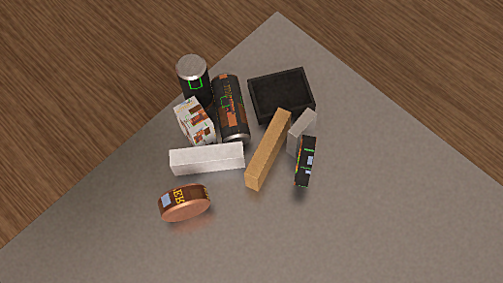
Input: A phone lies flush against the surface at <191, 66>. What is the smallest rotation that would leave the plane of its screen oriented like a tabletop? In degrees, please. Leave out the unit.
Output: 0
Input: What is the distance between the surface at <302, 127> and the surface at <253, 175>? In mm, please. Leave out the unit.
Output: 116
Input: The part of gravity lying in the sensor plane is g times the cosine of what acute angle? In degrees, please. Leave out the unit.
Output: 67
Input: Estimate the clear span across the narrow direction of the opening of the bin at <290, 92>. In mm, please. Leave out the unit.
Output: 74
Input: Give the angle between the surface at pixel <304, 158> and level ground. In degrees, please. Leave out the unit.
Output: 0
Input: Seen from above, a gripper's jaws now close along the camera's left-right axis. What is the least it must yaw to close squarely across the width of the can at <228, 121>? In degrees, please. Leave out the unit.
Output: 7
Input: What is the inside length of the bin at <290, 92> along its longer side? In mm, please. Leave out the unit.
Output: 99
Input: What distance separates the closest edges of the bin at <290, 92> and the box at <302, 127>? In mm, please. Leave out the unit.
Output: 30
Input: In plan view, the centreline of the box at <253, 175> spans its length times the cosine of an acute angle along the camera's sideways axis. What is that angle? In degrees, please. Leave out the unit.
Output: 64
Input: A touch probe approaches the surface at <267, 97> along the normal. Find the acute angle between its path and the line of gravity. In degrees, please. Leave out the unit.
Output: 0
